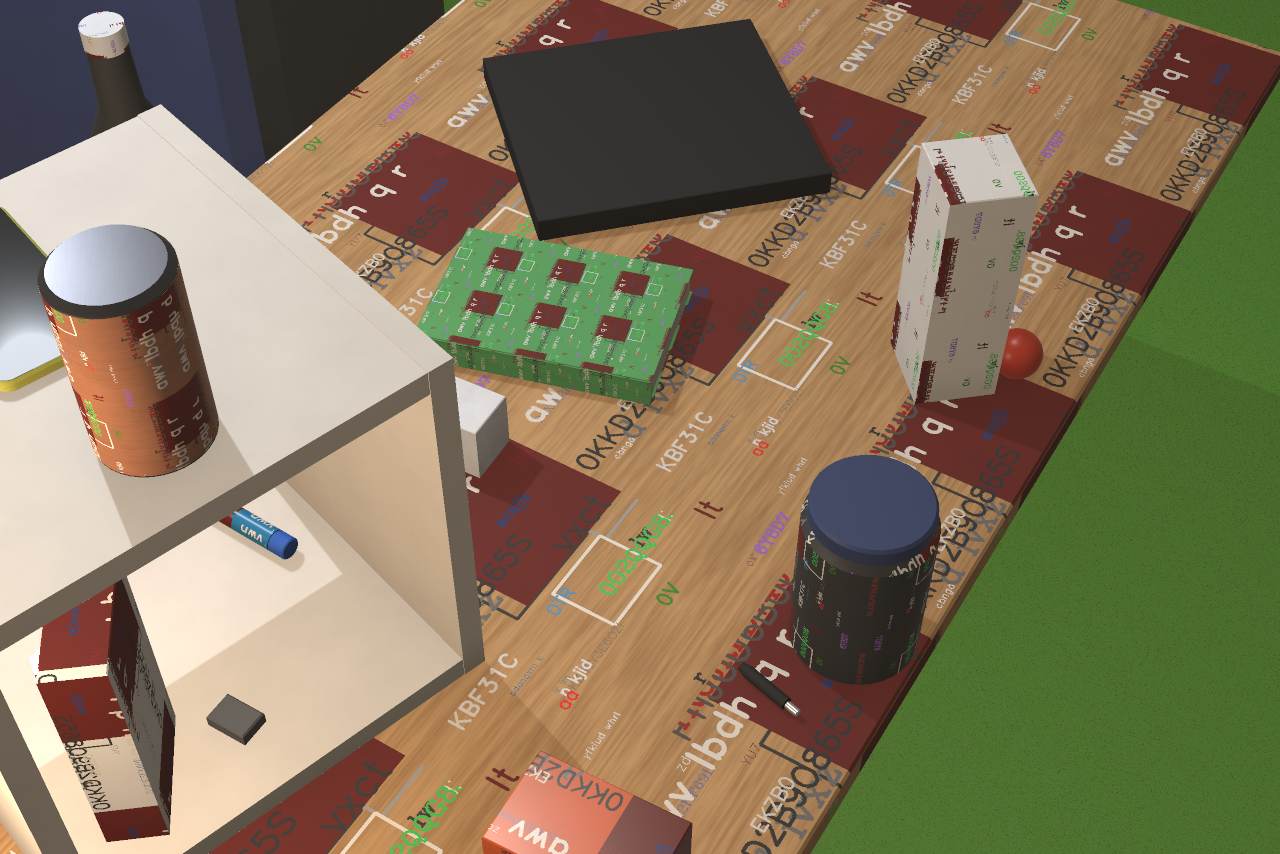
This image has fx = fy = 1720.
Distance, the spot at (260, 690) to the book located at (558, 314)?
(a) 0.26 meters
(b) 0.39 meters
(b)
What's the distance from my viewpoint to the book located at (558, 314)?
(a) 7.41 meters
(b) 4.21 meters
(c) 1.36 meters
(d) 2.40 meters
(c)
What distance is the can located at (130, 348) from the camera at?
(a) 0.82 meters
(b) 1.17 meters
(a)
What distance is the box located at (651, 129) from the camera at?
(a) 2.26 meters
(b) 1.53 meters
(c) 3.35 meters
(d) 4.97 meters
(b)
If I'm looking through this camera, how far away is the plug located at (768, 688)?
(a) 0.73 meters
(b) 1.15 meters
(b)
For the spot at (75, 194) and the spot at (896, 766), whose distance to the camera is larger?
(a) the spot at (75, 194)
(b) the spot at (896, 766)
(b)
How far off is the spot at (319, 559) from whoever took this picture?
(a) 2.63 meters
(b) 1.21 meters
(b)
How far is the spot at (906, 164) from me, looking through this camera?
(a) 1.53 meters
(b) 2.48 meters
(a)
